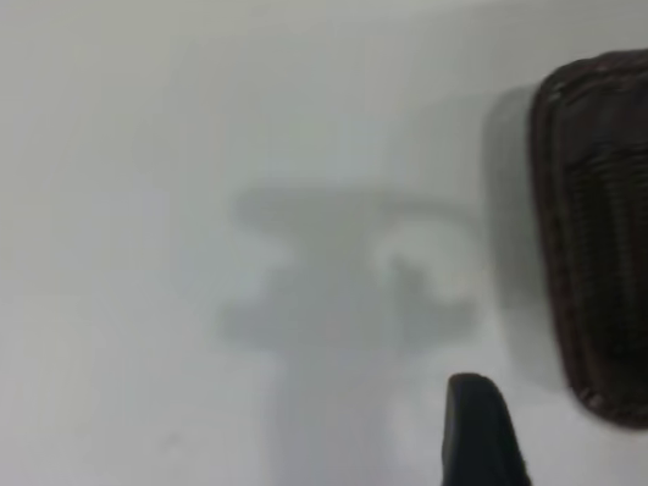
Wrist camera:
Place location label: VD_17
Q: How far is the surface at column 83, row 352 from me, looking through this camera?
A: About 50.5 centimeters.
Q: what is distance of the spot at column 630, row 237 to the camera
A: The depth is 46.7 centimeters.
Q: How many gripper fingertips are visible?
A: There is one gripper fingertip visible.
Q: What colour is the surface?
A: Light grey or white
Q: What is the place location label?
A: The place location label is VD_17.
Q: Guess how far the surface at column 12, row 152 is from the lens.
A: The camera is 51.3 centimeters from the surface at column 12, row 152.
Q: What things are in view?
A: A dark brown item with a stitched-looking edge, a black gripper finger and a pale surface with shadows on it are in view.
